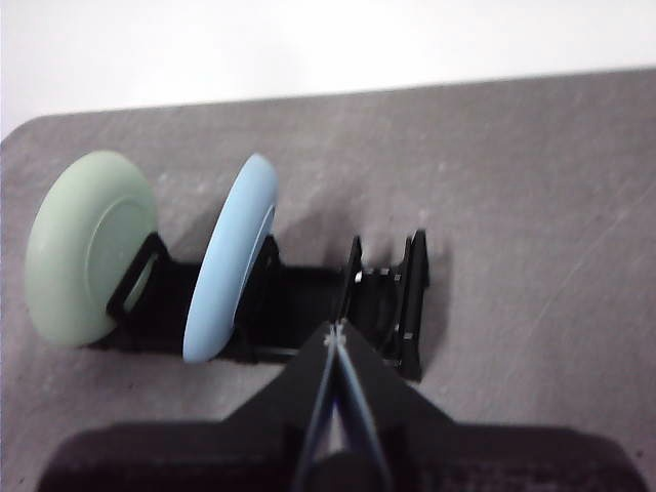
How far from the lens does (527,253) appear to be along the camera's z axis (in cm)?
49.5

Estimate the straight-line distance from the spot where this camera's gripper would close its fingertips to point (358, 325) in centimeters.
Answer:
34.3

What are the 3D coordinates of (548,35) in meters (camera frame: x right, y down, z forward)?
(0.300, -0.295, 0.655)

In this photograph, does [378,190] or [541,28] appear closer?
[378,190]

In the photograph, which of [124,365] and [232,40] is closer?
[124,365]

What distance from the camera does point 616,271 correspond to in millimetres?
459

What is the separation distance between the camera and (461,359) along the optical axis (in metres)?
0.432

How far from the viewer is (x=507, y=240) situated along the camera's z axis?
1.677 feet

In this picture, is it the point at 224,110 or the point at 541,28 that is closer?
the point at 541,28

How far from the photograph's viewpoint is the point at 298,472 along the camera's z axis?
72 mm

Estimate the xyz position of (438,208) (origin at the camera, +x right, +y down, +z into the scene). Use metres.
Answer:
(0.125, -0.044, 0.565)

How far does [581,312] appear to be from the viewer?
43.8 cm

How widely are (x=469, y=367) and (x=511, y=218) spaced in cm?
19.3

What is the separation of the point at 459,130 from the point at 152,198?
1.369 ft

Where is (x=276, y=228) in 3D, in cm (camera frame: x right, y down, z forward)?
(-7.8, -2.1, 60.0)

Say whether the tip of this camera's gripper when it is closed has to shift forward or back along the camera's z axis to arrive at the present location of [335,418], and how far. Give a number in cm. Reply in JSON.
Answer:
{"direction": "back", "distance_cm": 2.0}

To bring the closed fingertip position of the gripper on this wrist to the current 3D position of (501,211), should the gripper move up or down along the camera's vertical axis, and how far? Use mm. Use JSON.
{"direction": "up", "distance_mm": 64}

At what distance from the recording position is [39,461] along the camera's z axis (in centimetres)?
44.3

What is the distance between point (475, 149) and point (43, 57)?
777 mm

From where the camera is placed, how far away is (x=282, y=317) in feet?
1.622

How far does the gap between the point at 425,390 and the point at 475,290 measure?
0.393 ft

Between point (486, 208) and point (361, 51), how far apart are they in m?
0.345

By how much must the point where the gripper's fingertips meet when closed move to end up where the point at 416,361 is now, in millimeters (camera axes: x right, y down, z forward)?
(70, 76, 269)

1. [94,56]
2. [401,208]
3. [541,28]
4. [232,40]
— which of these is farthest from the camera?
[94,56]

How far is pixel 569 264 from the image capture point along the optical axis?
47.4 centimetres

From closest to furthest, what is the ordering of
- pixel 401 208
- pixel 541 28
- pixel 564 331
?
1. pixel 564 331
2. pixel 401 208
3. pixel 541 28

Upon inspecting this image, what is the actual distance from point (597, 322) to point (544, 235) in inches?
4.43
